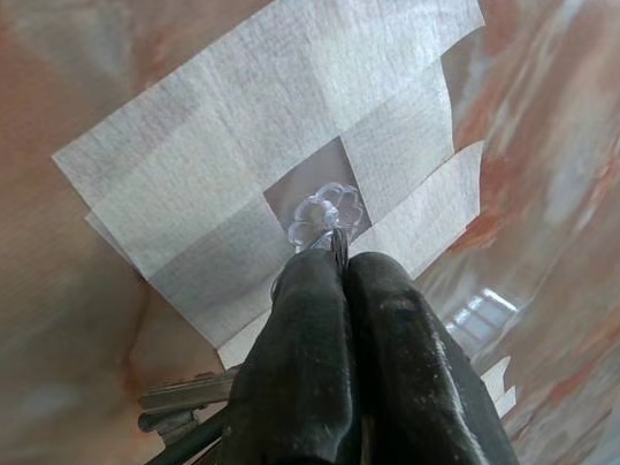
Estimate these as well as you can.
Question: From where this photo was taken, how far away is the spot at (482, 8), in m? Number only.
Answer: 0.128

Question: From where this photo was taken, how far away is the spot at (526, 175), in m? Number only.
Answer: 0.182

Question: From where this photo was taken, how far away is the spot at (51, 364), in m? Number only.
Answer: 0.105

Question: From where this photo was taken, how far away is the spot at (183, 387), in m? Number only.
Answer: 0.122

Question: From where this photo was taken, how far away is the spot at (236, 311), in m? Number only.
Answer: 0.129

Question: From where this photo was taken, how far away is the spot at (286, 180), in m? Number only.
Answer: 0.118

